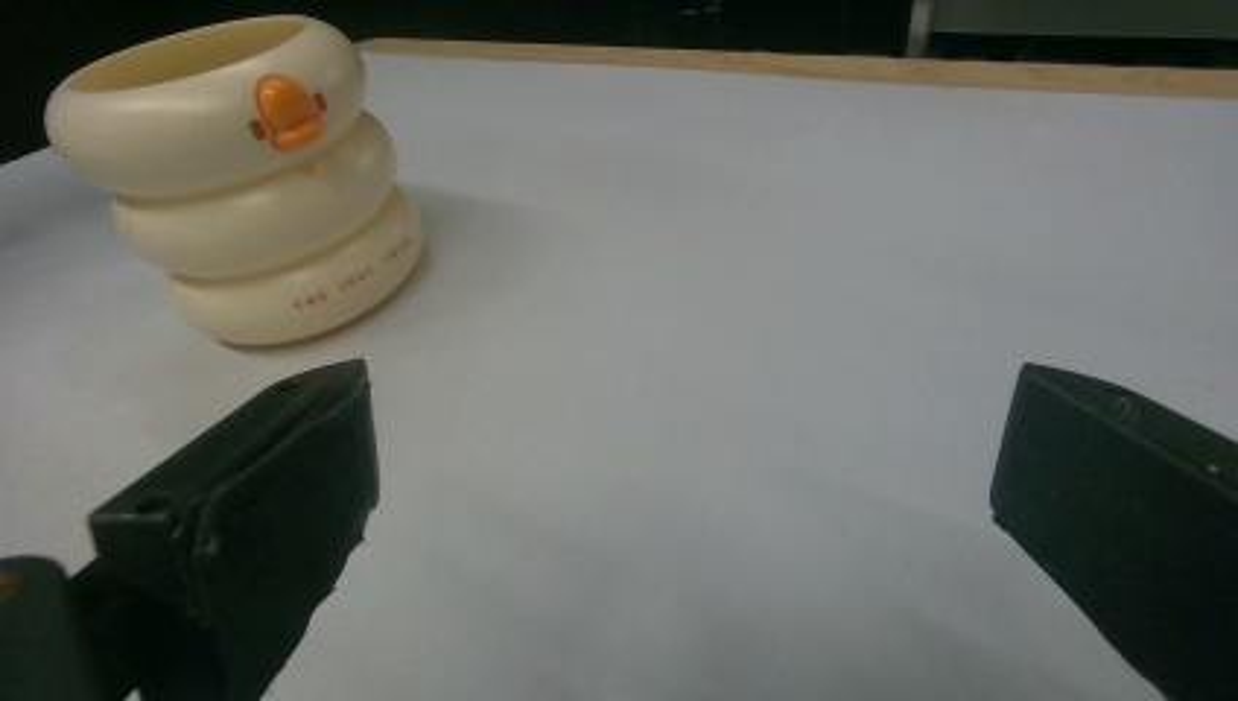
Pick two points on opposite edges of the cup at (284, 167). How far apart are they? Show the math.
Actual span ≈ 9.5 cm
Edge pixels: (122, 229), (384, 130)
Span in pixels = √((384 − 122)² + (229 − 130)²) = 280 px
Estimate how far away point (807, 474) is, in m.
0.172
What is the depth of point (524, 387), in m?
0.214
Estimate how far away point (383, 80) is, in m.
0.495
